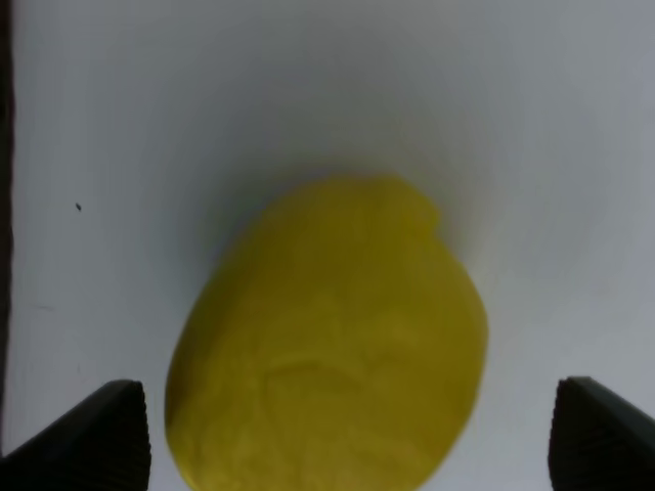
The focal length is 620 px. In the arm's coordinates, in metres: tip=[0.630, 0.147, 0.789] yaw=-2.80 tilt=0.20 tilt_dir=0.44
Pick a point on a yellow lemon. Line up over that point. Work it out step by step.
Yellow lemon: at (328, 339)
Going straight down, the gripper lands at: (350, 400)
Error right in the picture ≈ -0.004 m
Error up in the picture ≈ 0.012 m
Picture right, in the arm's axes = (cos(yaw), sin(yaw)) = (cos(-2.80), sin(-2.80)) = (-0.942, -0.335)
Picture up, in the arm's axes = (-sin(yaw), cos(yaw)) = (0.335, -0.942)
Move = error right · picture right + error up · picture up = -0.004 · (-0.942, -0.335) + 0.012 · (0.335, -0.942) = (0.008, -0.010) m
Goal = tip + move = (0.630, 0.147) + (0.008, -0.010) = (0.638, 0.137) m
Distance to move = √(0.008² + (-0.010)²) = 0.013 m
Lined up already (within 0.02 m)? 0.013 < 0.02, so yes
